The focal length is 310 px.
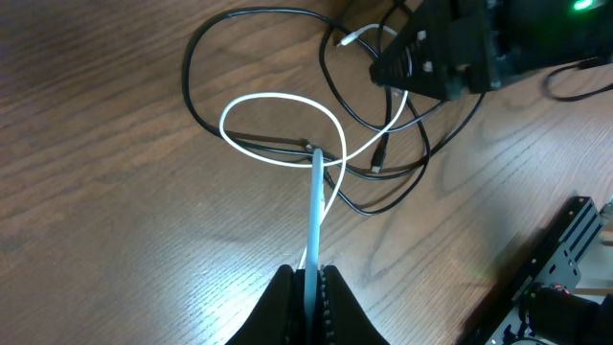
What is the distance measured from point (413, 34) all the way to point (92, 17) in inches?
9.88

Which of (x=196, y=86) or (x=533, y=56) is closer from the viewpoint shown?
(x=533, y=56)

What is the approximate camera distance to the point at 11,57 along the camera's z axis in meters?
0.230

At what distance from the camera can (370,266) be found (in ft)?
1.128

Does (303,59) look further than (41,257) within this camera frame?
Yes

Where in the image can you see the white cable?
(273, 95)

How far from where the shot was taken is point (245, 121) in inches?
11.60

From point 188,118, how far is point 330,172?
14.8cm

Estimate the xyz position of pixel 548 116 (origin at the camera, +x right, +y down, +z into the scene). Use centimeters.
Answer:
(36.2, -8.5, 46.6)

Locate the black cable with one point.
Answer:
(187, 72)

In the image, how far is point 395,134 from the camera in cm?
35.9

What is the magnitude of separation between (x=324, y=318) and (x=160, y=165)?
0.238 metres

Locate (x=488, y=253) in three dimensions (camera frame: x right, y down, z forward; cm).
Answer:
(24.0, 10.8, 41.4)

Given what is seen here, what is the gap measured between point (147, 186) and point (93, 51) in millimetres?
117

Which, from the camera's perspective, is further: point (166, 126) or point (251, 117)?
point (251, 117)

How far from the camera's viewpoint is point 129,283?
25.6 cm

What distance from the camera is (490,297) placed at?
1.362 feet

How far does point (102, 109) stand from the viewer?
0.251 m

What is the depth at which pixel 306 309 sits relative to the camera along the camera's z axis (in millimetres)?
80
